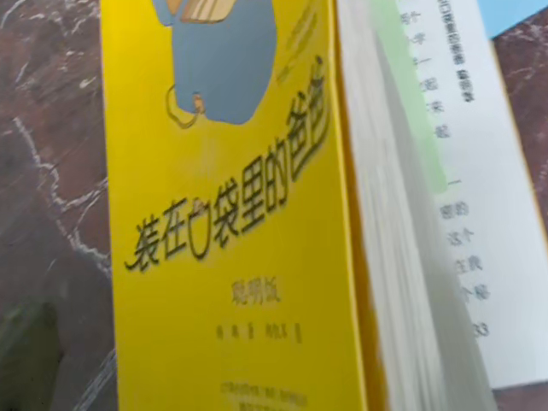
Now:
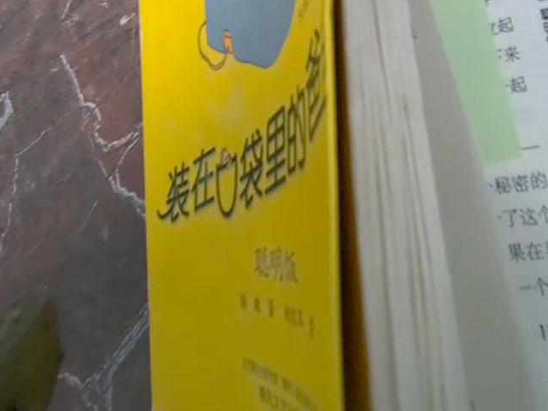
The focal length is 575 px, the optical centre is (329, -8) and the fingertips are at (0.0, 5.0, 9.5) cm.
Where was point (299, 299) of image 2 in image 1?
[282, 315]
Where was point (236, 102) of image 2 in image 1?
[208, 156]
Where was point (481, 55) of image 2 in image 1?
[416, 107]
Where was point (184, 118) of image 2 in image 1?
[152, 173]
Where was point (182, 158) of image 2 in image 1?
[151, 210]
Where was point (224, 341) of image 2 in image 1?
[199, 370]
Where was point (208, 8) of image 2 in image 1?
[177, 73]
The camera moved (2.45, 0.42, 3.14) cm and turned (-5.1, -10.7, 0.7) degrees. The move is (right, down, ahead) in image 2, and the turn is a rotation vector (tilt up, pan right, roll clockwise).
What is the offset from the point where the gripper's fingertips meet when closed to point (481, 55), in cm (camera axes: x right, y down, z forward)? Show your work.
Match in image 1: (416, 107)
Lens distortion: small
With the camera's turn undone = (416, 107) rotated by (5.1, 10.7, -0.7) degrees = (530, 57)
Shift in x = 530 - 481 = 49 px
Pixels from centre = 530 - 329 = 201 px
Depth = (focal length * move right - pixels from centre * move ahead) / shift = (575 * 2.45 - 201 * 3.14) / 49 = (1408.75 - 631.14) / 49 = 777.61 / 49 = 15.9 cm
Right of the camera = (x - centre x) * depth / focal length = (481 - 329) * 15.9 / 575 = 4.2 cm
Down from the camera = (y - centre y) * depth / focal length = (55 - (-8)) * 15.9 / 575 = 1.7 cm
From the fingertips = (right, down, depth) - fingertips = (4.2, 1.7, 15.9) - (0.0, 5.0, 9.5) = (4.2, -3.3, 6.4) cm
Would the fingertips close on that exact spot? no
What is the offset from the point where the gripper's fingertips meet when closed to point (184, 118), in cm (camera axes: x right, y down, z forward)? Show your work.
Match in image 1: (152, 173)
Lens distortion: small
With the camera's turn undone = (152, 173) rotated by (5.1, 10.7, -0.7) degrees = (269, 114)
Shift in x = 269 - 184 = 85 px
Pixels from centre = 269 - 329 = -60 px
Depth = (focal length * move right - pixels from centre * move ahead) / shift = (575 * 2.45 - (-60) * 3.14) / 85 = (1408.75 - (-188.4)) / 85 = 1597.15 / 85 = 18.8 cm
Right of the camera ≈ -4.7 cm
Down from the camera ≈ 3.8 cm
From the fingertips = (right, down, depth) - fingertips = (-4.7, 3.8, 18.8) - (0.0, 5.0, 9.5) = (-4.7, -1.2, 9.3) cm
Would the fingertips close on that exact spot? no
